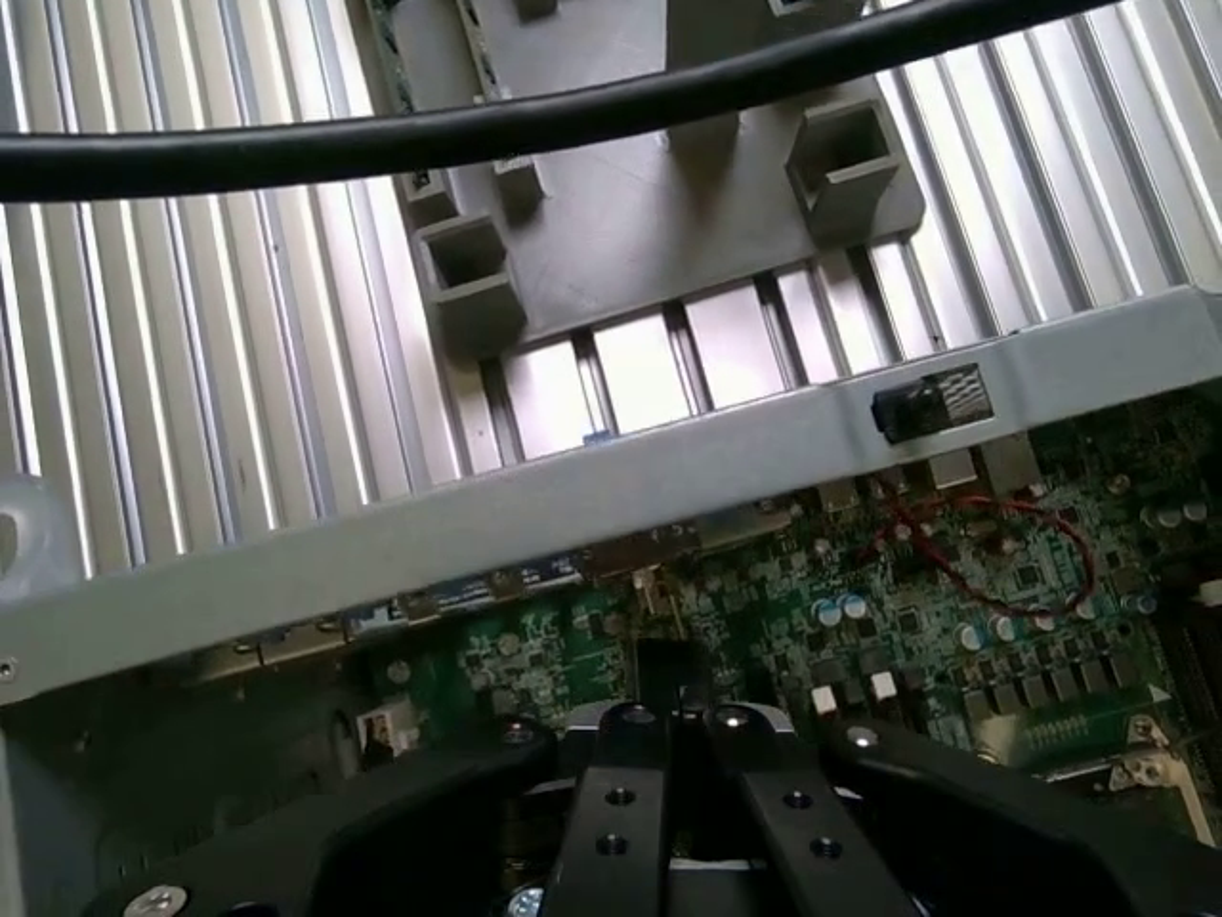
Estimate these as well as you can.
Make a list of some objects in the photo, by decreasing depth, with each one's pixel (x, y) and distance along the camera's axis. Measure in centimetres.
- green circuit board: [837, 598], 26.9 cm
- red wire: [921, 541], 26.8 cm

